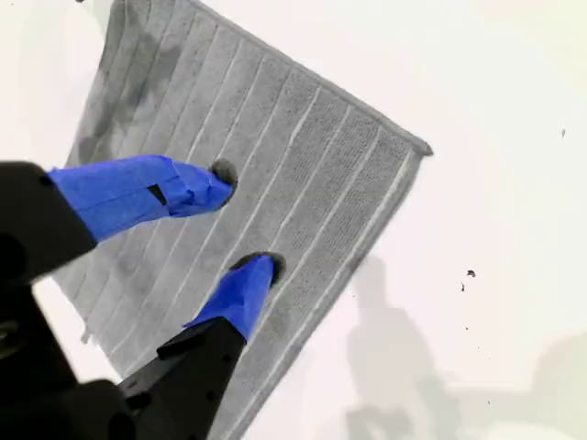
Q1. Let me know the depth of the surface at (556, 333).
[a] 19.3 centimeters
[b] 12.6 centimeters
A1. [a]

